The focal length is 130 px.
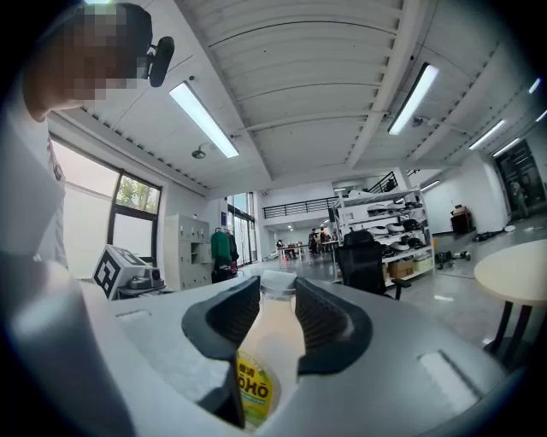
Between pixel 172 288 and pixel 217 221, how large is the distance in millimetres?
2219

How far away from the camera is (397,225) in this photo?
1.841 meters

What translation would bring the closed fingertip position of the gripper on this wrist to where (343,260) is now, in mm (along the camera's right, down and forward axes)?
(646, 383, 1053)

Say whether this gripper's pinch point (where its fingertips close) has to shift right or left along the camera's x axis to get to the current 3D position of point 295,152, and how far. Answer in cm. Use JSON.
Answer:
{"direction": "right", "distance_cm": 31.7}

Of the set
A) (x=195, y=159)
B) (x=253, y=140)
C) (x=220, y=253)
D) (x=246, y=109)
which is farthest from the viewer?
(x=220, y=253)

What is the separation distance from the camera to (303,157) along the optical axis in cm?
236.5

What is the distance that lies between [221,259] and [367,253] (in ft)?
10.397

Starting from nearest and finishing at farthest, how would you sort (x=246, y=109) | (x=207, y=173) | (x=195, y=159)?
(x=246, y=109) → (x=195, y=159) → (x=207, y=173)

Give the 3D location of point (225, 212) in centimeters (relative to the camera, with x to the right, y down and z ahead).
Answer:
(-171.9, -12.0, 399.5)

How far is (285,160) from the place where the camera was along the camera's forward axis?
240.8 cm

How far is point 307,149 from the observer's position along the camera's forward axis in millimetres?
2149

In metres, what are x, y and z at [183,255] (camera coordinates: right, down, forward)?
(-1.570, 0.646, 1.805)

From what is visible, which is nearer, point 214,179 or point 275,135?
point 275,135

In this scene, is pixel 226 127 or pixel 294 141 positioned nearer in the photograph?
pixel 226 127

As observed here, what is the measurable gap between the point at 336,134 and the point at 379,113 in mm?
755

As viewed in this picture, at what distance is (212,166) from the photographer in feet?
7.466

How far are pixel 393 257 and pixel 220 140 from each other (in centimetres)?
309.7

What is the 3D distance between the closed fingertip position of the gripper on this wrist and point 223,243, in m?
3.447

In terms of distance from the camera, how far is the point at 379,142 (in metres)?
1.879

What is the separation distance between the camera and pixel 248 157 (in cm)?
220.7

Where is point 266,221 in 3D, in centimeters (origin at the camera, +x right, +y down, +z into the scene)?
(-49.2, 19.8, 523.2)

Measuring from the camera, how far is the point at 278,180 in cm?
284.6

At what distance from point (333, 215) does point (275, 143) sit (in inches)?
69.96

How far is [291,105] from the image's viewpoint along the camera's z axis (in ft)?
4.190

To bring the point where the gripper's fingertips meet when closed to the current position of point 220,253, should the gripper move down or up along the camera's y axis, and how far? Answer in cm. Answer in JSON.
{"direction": "down", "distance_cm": 90.8}

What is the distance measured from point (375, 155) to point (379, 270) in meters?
2.606

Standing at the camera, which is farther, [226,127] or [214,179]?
[214,179]
